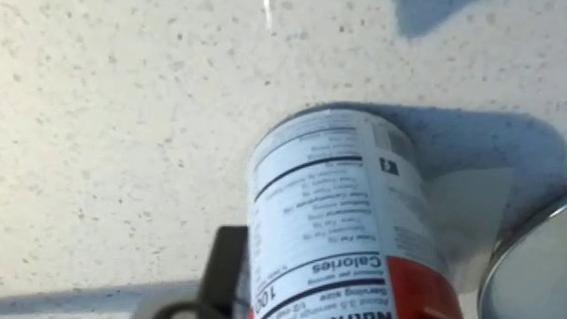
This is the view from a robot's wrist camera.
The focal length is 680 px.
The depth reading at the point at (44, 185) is 29.4 centimeters.
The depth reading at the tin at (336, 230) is 21.9 centimeters.
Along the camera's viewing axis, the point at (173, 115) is 27.2 centimeters out.
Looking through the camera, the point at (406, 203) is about 23.6 centimeters away.
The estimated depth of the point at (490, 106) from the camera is 27.6 centimeters.
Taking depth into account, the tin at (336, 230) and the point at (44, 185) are 14.2 centimeters apart.
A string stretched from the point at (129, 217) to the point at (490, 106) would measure 16.6 centimeters.
